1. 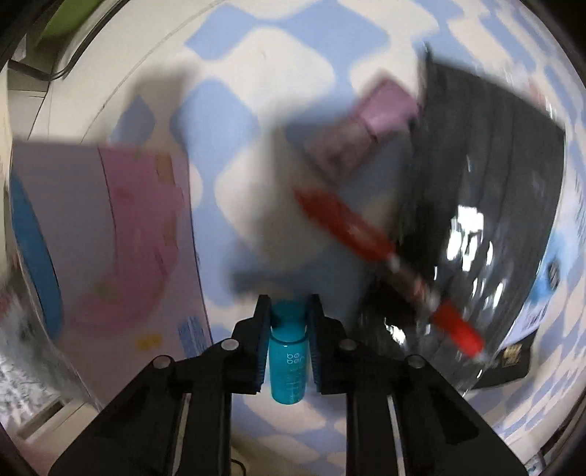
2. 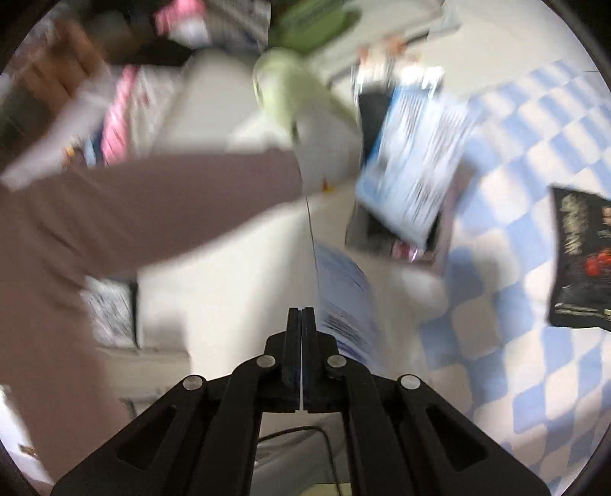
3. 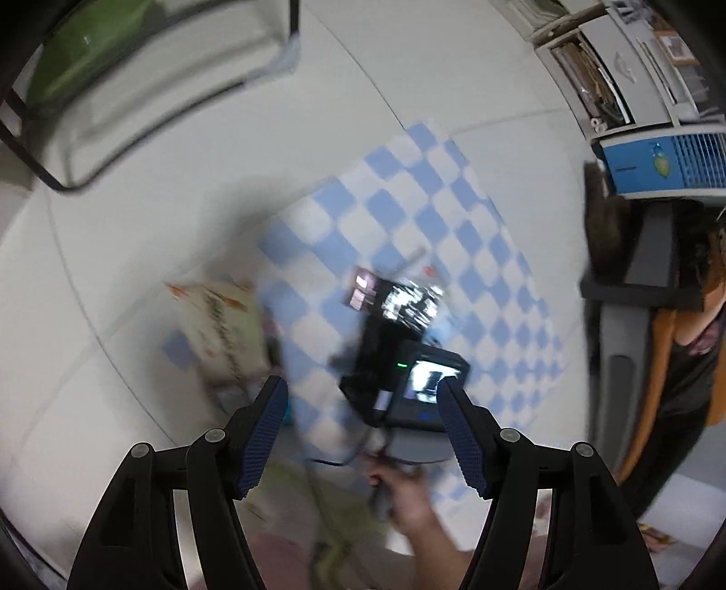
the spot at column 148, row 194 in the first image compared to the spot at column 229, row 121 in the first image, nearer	the spot at column 148, row 194 in the first image
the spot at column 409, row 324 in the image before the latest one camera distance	227 mm
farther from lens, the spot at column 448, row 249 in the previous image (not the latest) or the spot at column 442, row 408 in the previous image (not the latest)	the spot at column 448, row 249 in the previous image (not the latest)
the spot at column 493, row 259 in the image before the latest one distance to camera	180 mm
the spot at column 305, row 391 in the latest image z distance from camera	288 mm
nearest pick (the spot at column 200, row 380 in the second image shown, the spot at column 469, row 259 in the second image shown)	the spot at column 200, row 380 in the second image shown
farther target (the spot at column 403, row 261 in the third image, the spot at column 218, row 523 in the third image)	the spot at column 403, row 261 in the third image
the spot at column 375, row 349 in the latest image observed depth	292 mm
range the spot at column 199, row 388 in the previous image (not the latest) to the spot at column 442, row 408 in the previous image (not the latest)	76 mm
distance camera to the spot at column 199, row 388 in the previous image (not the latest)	61 mm
